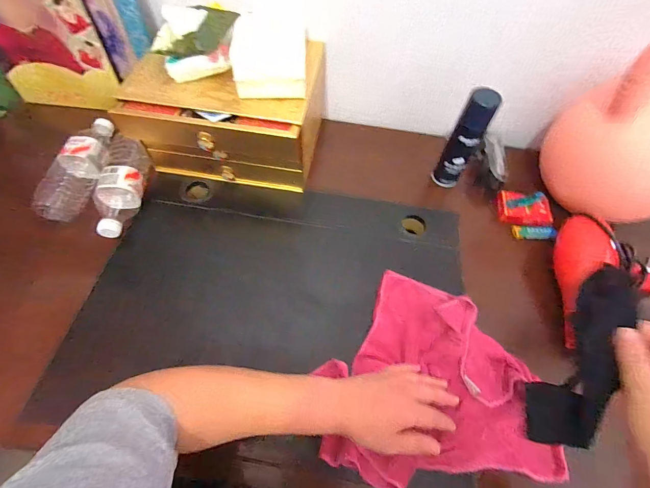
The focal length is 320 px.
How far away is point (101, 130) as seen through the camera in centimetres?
65.2

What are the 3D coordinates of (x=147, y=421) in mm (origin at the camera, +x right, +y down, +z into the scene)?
(-155, 155, 279)

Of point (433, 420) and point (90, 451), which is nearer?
point (90, 451)

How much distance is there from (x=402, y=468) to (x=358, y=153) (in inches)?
25.92

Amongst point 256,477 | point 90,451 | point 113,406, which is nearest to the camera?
point 90,451

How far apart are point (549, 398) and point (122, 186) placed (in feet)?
2.23

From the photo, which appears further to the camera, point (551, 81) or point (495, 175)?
point (551, 81)

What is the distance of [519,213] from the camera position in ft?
1.97

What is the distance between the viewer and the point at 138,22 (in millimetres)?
610

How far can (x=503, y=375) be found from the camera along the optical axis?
45.6 cm

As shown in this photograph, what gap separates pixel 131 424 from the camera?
26.9 cm

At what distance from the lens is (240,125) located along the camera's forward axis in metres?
0.50

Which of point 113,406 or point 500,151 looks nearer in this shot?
point 113,406

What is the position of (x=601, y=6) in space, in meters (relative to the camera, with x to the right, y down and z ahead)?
(0.633, -0.542, 0.730)

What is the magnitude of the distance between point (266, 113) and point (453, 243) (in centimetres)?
39.0

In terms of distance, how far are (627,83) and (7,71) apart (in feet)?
3.85

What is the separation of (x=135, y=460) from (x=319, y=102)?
0.64m

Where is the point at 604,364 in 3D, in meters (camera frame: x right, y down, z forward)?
(0.268, 0.115, 0.307)

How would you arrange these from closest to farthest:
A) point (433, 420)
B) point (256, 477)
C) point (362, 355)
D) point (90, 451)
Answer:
1. point (90, 451)
2. point (433, 420)
3. point (362, 355)
4. point (256, 477)

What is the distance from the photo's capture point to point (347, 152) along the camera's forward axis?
32.12 inches

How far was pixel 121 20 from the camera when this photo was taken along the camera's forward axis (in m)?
0.60

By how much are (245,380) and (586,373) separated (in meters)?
0.35

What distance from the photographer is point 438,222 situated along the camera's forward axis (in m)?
0.59
